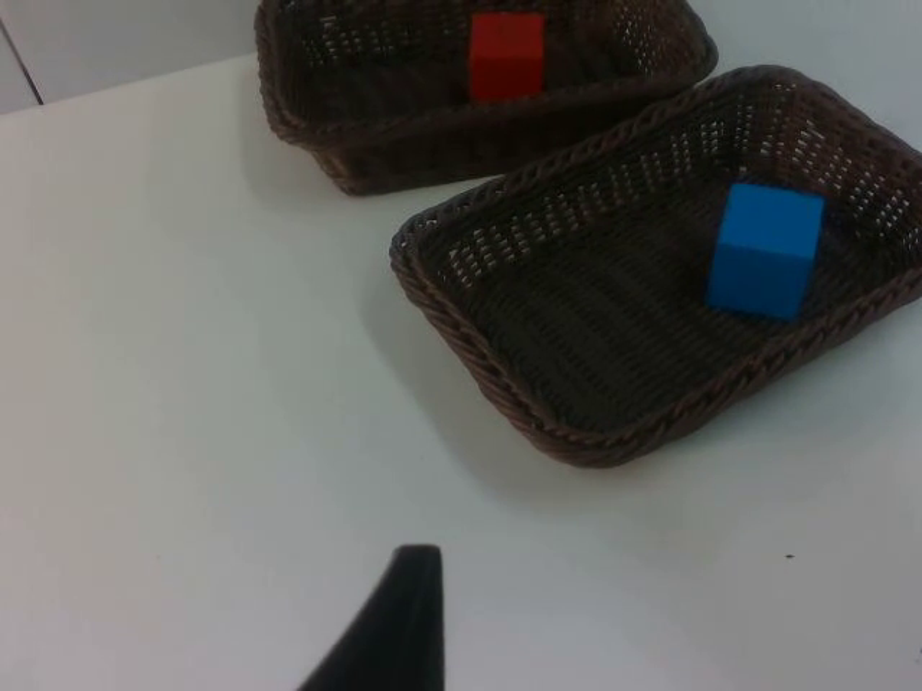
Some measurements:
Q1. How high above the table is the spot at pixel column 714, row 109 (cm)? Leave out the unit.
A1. 5.5

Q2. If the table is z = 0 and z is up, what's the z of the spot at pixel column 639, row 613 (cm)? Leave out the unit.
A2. 0.0

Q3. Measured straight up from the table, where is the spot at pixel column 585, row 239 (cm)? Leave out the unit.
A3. 1.6

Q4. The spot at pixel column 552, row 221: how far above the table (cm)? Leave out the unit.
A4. 3.2

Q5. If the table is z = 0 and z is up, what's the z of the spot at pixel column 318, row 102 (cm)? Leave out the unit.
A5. 1.9

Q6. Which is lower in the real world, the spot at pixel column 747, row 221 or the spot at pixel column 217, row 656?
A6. spot at pixel column 217, row 656

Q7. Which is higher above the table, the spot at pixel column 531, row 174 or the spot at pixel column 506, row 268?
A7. spot at pixel column 531, row 174

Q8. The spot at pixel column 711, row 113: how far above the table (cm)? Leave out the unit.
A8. 5.5

